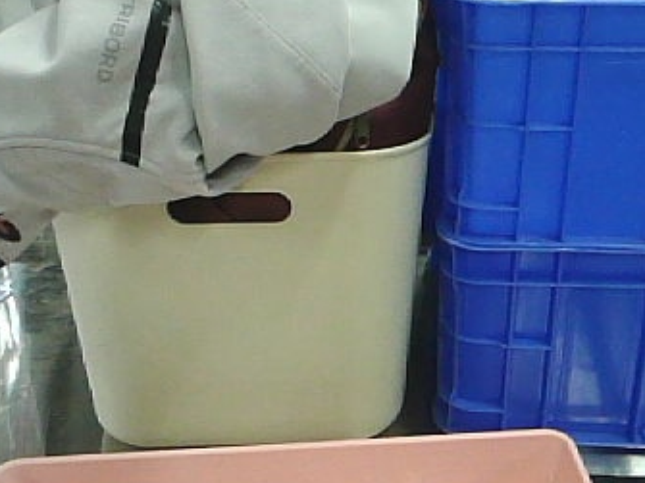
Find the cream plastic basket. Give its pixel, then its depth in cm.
(276, 303), 62.7 cm
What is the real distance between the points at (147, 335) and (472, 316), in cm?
22.0
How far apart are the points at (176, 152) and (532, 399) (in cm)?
32.9
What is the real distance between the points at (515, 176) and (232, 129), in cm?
20.0
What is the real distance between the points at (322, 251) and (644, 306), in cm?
22.1
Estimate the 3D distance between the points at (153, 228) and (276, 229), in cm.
7.7
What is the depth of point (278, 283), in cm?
61.9
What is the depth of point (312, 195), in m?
0.590
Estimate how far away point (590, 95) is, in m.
0.574
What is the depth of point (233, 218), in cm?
60.3
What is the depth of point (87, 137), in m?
0.477
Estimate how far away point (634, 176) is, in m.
0.596
